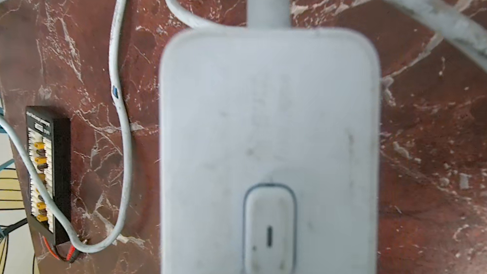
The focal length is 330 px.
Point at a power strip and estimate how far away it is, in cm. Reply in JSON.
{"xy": [270, 98], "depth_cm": 6.0}
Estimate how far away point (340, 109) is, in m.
0.060
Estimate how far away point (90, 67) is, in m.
0.326
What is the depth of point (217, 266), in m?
0.061
